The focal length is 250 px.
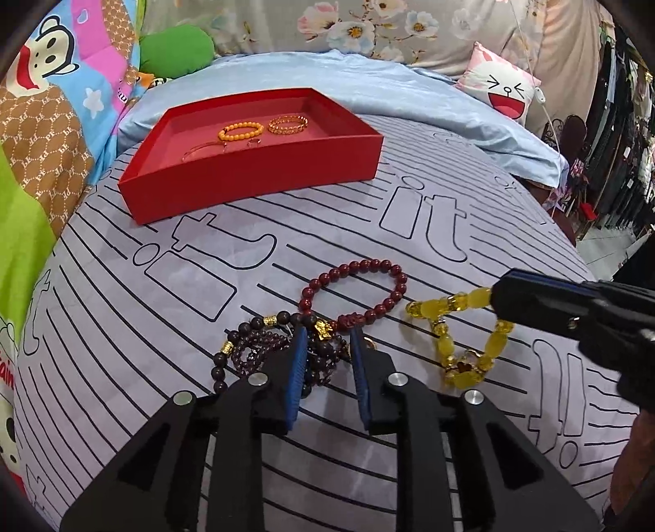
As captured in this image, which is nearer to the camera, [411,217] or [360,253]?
[360,253]

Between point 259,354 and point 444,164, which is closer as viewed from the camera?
point 259,354

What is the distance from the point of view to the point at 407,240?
0.193m

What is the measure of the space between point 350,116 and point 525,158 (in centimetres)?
56.6

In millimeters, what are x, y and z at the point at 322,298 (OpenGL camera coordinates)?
(-3, -20, -156)

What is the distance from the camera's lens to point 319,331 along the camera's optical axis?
12.9 centimetres

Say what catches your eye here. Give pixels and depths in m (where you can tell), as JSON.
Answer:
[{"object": "dark bead necklace", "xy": [262, 352]}, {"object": "red tray", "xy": [254, 184], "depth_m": 0.202}]

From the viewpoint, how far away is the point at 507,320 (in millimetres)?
85

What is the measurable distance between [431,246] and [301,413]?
156 millimetres

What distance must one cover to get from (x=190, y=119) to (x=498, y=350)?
0.455 metres

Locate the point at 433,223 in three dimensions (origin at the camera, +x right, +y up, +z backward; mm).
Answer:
(96, 39, -211)

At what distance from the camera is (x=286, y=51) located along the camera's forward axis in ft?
2.640

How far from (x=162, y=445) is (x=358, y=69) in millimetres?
993

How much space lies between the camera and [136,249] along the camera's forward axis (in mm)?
166

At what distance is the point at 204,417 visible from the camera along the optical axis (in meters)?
0.061

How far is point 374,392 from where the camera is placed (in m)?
0.073

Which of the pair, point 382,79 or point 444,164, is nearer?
point 444,164

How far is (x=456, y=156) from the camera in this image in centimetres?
32.2
